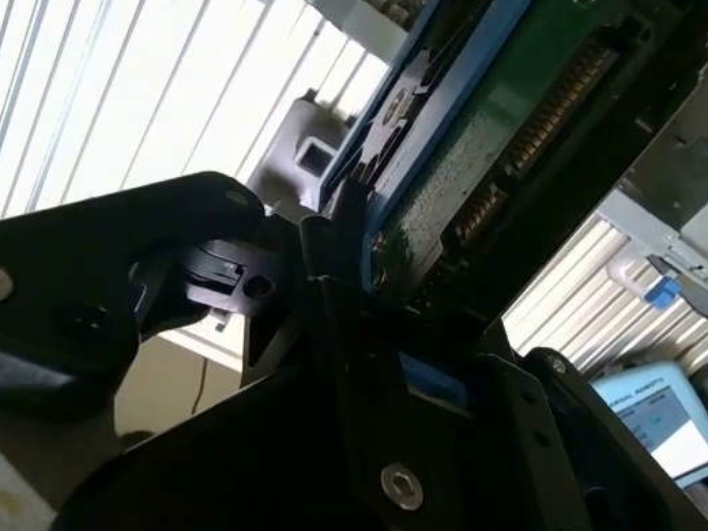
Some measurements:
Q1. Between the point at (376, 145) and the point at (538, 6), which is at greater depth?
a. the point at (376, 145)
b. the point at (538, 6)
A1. a. the point at (376, 145)

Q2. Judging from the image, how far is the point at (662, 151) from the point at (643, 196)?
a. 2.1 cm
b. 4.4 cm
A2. b. 4.4 cm

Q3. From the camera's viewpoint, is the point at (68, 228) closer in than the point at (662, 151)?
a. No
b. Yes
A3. b. Yes

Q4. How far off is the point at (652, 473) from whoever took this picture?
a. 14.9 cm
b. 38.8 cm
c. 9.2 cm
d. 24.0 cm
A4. c. 9.2 cm

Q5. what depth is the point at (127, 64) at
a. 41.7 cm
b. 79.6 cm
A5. a. 41.7 cm

